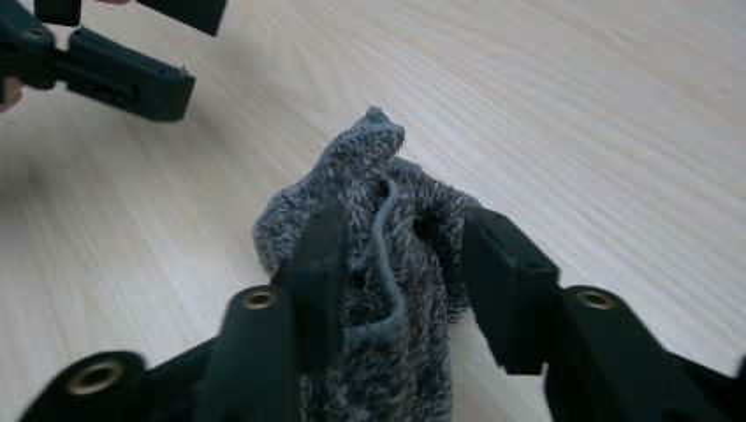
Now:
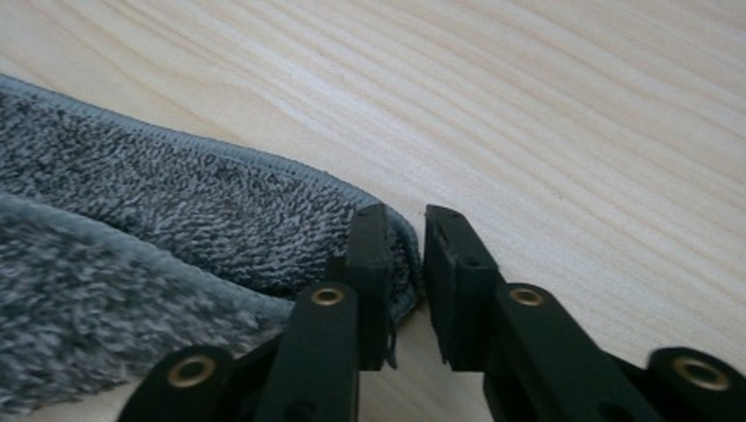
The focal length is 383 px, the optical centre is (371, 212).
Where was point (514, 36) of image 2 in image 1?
[737, 224]
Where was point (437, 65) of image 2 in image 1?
[671, 239]
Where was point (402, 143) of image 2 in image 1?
[645, 296]
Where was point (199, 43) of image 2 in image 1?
[498, 192]
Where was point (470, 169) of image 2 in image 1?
[699, 328]
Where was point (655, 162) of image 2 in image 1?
out of view
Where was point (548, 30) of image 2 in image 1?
out of view
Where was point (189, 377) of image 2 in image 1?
on the gripper
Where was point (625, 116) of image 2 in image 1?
out of view
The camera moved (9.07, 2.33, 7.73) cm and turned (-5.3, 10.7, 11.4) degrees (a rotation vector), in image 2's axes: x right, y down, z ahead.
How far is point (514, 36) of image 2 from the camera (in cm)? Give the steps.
Match in image 1: (737, 224)
Lens distortion: small
Without the rotation = (737, 224) rotated by (5.3, -10.7, -11.4) degrees = (615, 133)
Shift in x = 615 - 514 = 101 px
Pixels from centre = 615 - 371 = 244 px
Depth = (focal length · move right - pixels from centre · move ahead) / shift = (383 · 9.07 - 244 · 7.73) / 101 = (3473.81 - 1886.12) / 101 = 1587.69 / 101 = 15.7 cm
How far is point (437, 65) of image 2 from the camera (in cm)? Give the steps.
Match in image 1: (671, 239)
Lens distortion: small
Without the rotation = (671, 239) rotated by (5.3, -10.7, -11.4) degrees = (567, 156)
Shift in x = 567 - 437 = 130 px
Pixels from centre = 567 - 371 = 196 px
Depth = (focal length · move right - pixels from centre · move ahead) / shift = (383 · 9.07 - 196 · 7.73) / 130 = (3473.81 - 1515.08) / 130 = 1958.73 / 130 = 15.1 cm
